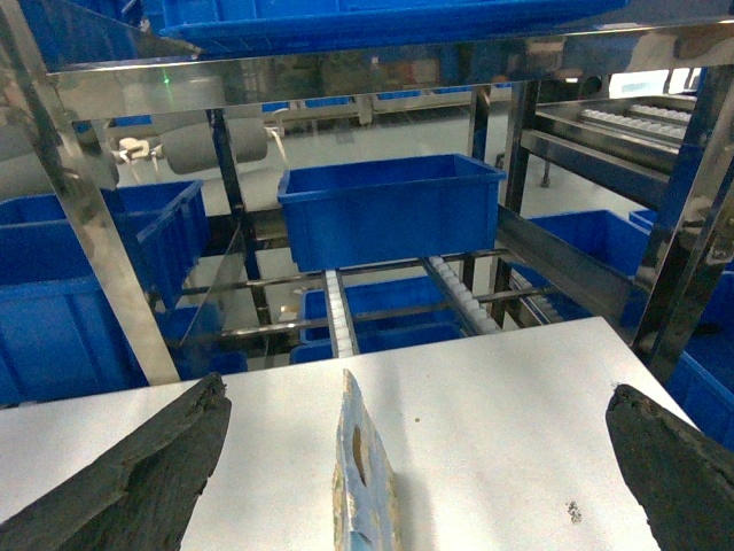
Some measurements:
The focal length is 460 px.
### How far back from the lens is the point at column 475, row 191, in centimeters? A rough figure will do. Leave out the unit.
96

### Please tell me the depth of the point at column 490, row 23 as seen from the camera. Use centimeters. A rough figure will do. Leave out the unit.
41

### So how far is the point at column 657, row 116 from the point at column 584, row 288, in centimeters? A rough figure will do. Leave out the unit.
66

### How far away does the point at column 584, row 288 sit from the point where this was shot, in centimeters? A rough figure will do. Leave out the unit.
82

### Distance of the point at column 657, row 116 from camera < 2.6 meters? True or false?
True

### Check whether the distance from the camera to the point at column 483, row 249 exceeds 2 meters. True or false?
False

